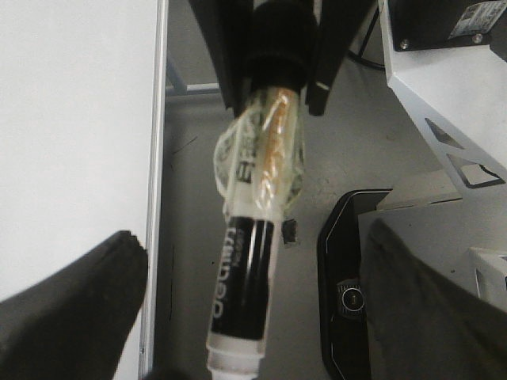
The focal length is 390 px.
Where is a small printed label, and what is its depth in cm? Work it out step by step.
Location: (242, 290)
Edge pixels: (235, 336), (252, 219)
Span in the image = √((252 − 235)² + (336 − 219)²) = 118 px
True span ≈ 2.9 cm
Distance from the camera = focal length × true span ÷ span in the image = 390 × 2.9 ÷ 118 = 9.6 cm
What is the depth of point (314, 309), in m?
1.033
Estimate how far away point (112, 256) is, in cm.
9.6
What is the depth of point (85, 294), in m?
0.083
